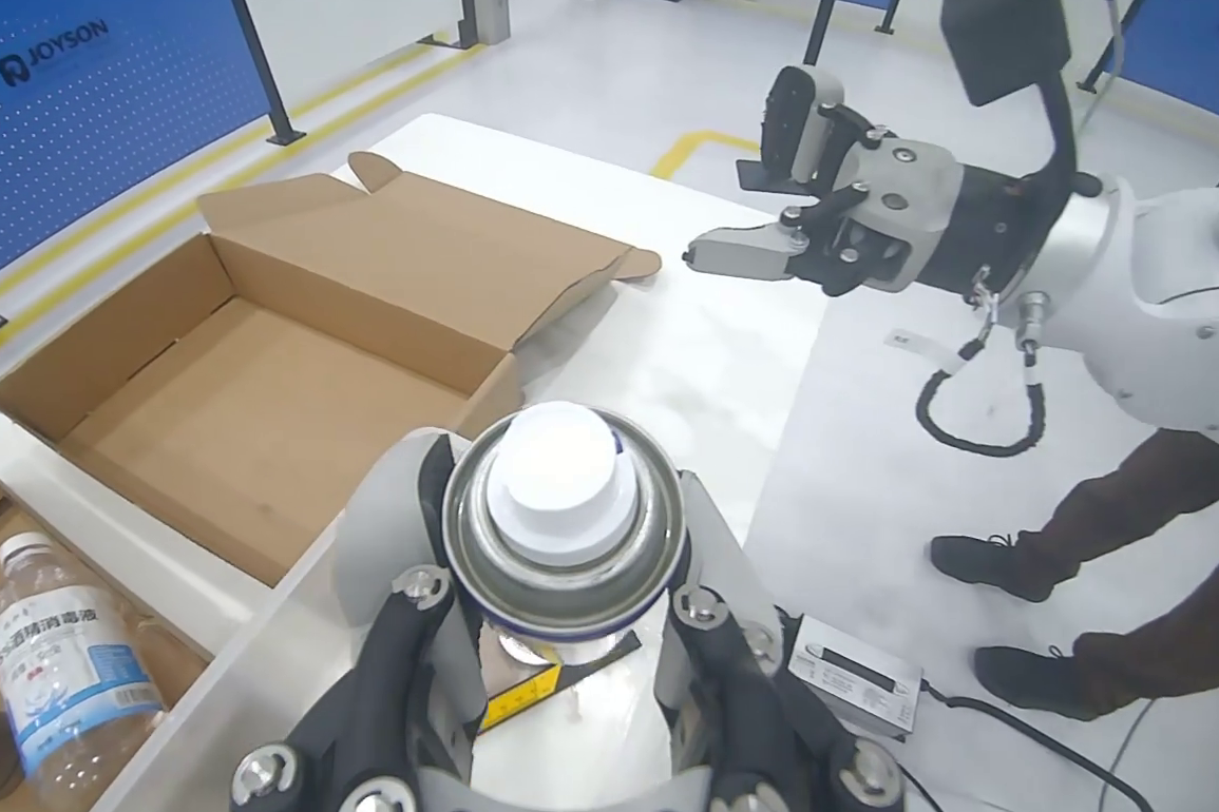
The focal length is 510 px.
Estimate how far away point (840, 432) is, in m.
1.34
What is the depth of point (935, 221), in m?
0.22
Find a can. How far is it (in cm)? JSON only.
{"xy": [566, 505], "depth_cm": 8.5}
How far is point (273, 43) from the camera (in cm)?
210.2
